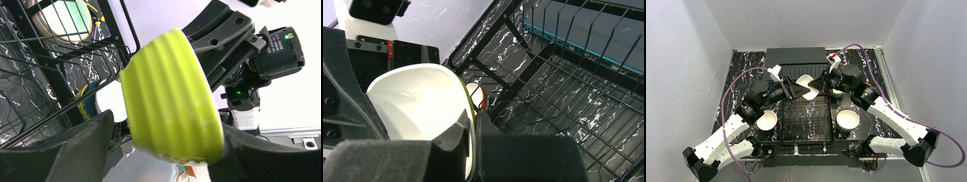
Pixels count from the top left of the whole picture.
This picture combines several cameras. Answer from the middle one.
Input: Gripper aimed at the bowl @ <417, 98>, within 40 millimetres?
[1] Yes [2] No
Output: 2
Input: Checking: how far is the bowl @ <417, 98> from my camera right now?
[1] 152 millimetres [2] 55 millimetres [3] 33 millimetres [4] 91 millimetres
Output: 1
